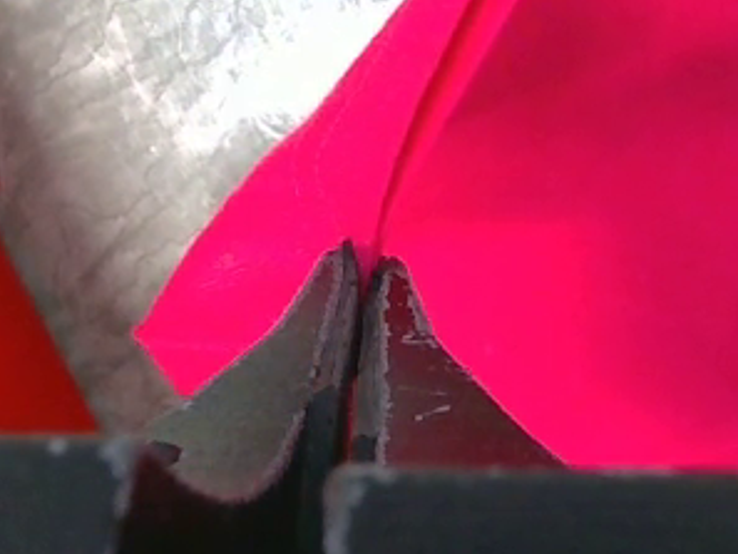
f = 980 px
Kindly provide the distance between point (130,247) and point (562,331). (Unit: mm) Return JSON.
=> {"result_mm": 107}
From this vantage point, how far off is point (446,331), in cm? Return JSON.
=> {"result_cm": 21.5}
